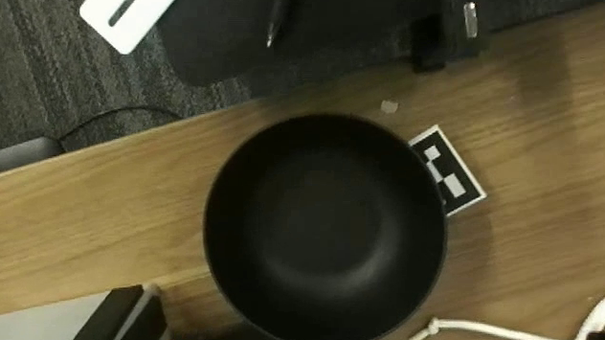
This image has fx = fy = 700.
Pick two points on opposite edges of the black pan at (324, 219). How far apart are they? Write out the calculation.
Physical span ≈ 17.3 cm
Edges: (204, 232), (445, 232)
Span in the image = 445 - 204 = 241 px
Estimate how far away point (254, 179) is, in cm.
53.4
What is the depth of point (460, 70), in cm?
53.4
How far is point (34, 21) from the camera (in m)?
1.250
